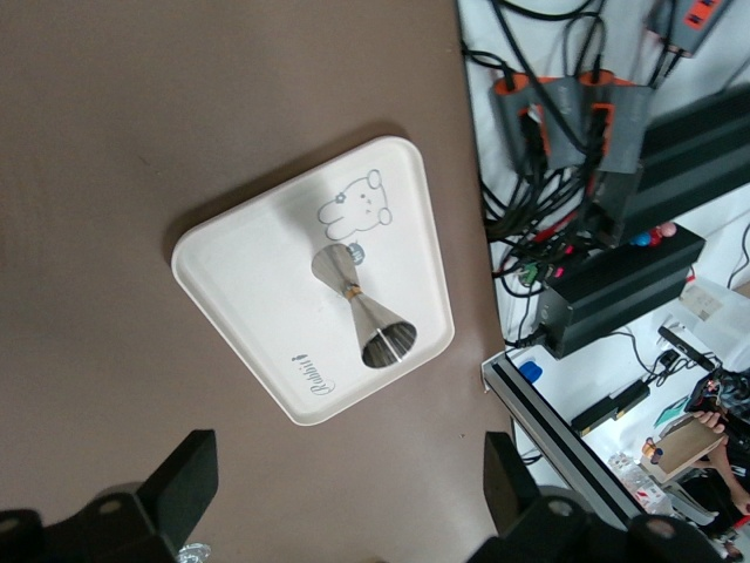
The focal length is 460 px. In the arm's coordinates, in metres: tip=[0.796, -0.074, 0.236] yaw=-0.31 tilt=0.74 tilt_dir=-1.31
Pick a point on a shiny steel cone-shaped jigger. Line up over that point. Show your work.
Shiny steel cone-shaped jigger: pixel (387, 337)
Where the gripper would land: (217, 185)
Error right in the picture ≈ 0.080 m
Error up in the picture ≈ -0.091 m
Picture right, in the arm's axes = (cos(yaw), sin(yaw)) = (cos(-0.31), sin(-0.31)) = (0.952, -0.305)
Picture up, in the arm's axes = (-sin(yaw), cos(yaw)) = (0.305, 0.952)
Move = error right × picture right + error up × picture up = 0.080 × (0.952, -0.305) + (-0.091) × (0.305, 0.952) = (0.048, -0.111) m
Target = tip + move = (0.796, -0.074) + (0.048, -0.111) = (0.844, -0.185) m
Length of the move = √(0.048² + (-0.111)²) = 0.121 m
Already lined up (within 0.02 m)? 0.121 ≥ 0.02, so no
